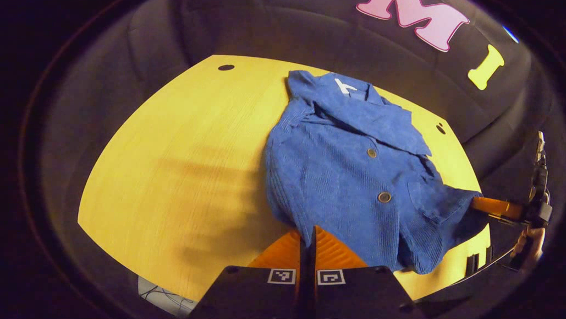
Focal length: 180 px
Give the depth of the tabletop located at 175,158 relative to the camera. Reply in plain English.
From the viewpoint of this photo, the tabletop located at 175,158 is 267 mm away.
Which is nearest the camera out of the blue garment located at 351,169 and the point at 214,212? Reply in plain English.
Measured from the camera, the closer of the blue garment located at 351,169 and the point at 214,212 is the point at 214,212.
How far away does the point at 201,119 sit from the point where this was shot? Reply in plain English.
The point at 201,119 lies at roughly 333 mm from the camera.
Where along the depth axis is the point at 258,162, counting from the camera? Reply in plain English.
The distance between the lens and the point at 258,162 is 284 mm.
